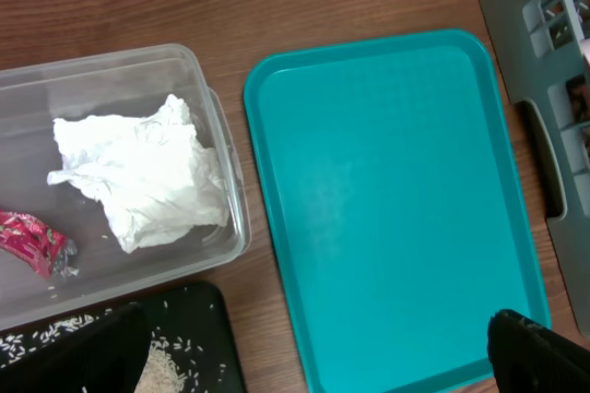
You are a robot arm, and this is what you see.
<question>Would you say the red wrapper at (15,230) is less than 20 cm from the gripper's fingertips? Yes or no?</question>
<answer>No</answer>
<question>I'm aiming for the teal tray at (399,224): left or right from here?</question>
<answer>Right</answer>
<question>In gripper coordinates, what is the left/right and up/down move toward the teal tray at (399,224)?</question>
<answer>Right by 3.6 in / down by 5.5 in</answer>
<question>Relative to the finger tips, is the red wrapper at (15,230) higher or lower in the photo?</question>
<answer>Higher</answer>
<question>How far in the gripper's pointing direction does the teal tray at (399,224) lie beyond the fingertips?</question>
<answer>11.4 in</answer>
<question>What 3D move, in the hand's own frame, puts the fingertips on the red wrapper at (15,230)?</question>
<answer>Left by 11.1 in / down by 3.8 in / forward by 8.1 in</answer>
